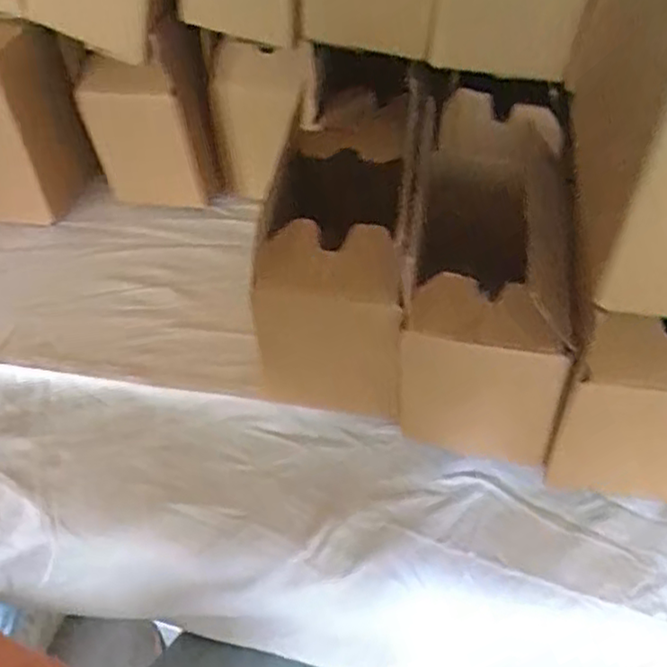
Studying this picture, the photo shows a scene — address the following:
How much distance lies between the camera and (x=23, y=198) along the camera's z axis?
1.955 feet

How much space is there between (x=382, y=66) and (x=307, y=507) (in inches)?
13.24

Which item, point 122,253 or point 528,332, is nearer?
point 528,332

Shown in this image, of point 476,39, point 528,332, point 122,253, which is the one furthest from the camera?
point 122,253

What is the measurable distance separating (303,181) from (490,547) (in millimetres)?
288

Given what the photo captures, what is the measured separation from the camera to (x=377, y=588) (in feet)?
1.420

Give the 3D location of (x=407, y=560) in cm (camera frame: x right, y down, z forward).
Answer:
(4.7, 14.4, 42.7)

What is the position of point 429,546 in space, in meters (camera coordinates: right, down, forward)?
(0.061, 0.136, 0.429)

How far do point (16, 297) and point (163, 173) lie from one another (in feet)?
0.715

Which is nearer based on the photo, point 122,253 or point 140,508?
point 140,508

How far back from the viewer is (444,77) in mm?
484

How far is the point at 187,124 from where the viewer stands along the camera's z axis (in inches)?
24.79

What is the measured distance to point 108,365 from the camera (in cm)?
50.8

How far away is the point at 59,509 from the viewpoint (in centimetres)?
44.6

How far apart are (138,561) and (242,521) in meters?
0.072

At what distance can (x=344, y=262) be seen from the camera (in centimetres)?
40.0

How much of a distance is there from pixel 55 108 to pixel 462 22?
369 millimetres

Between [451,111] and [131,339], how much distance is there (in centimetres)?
29.6

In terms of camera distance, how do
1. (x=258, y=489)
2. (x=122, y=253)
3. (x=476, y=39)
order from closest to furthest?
(x=258, y=489) → (x=476, y=39) → (x=122, y=253)

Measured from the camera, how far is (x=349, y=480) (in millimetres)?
451

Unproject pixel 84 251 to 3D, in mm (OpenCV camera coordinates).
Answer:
(-221, -73, 598)

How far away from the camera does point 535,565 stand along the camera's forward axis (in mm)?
427

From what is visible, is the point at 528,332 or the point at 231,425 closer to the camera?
the point at 528,332
